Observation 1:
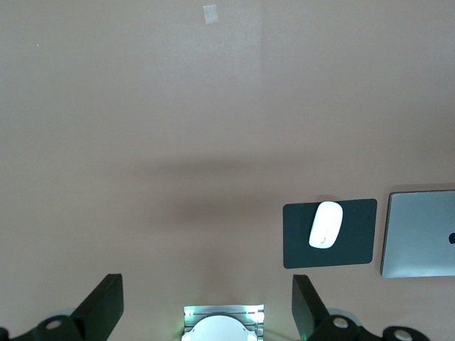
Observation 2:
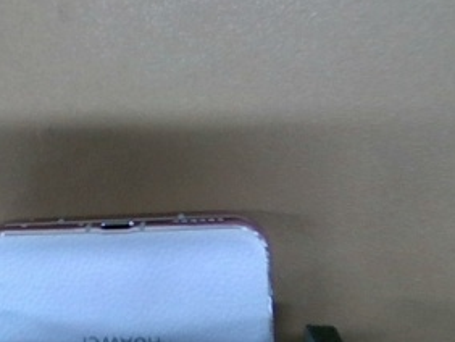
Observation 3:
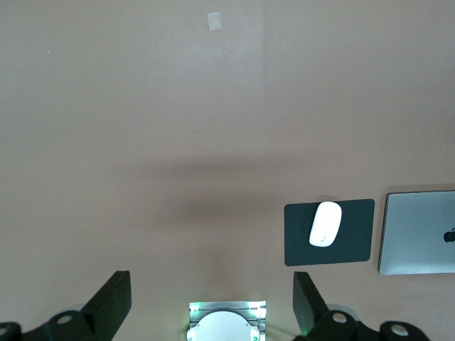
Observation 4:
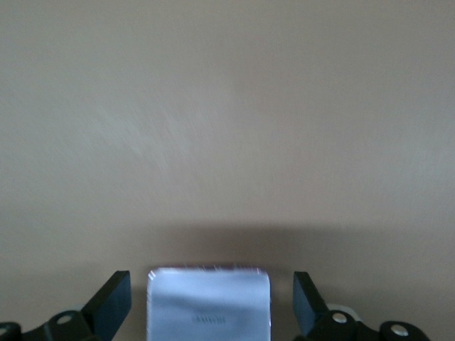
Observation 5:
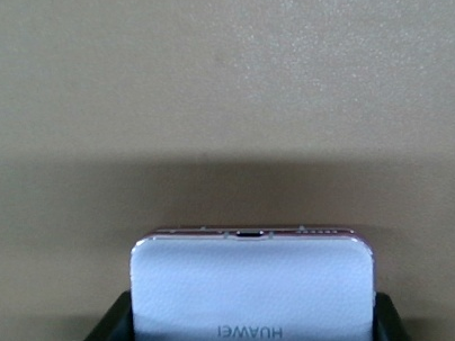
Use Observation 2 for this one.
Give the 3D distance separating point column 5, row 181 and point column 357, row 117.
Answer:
approx. 9.5 cm
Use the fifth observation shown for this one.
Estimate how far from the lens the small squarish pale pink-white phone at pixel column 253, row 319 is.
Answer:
approx. 13.1 cm
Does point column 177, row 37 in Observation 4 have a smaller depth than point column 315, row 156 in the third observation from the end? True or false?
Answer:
true
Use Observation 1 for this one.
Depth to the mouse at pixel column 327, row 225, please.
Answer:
approx. 62.6 cm
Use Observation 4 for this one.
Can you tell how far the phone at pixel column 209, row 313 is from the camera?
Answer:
approx. 15.7 cm
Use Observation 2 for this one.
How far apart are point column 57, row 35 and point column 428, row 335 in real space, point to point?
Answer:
approx. 12.8 cm
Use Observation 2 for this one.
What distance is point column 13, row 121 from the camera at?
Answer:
approx. 16.2 cm
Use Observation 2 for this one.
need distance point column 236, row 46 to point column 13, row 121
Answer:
approx. 6.2 cm
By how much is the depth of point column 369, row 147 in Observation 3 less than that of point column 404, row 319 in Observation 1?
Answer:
12.8 cm
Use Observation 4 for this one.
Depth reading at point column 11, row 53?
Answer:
approx. 18.0 cm
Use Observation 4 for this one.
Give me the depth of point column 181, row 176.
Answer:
approx. 17.9 cm
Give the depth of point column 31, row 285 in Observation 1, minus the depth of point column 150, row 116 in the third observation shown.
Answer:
11.1 cm
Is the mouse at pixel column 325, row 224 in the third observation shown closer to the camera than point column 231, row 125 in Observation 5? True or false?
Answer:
false
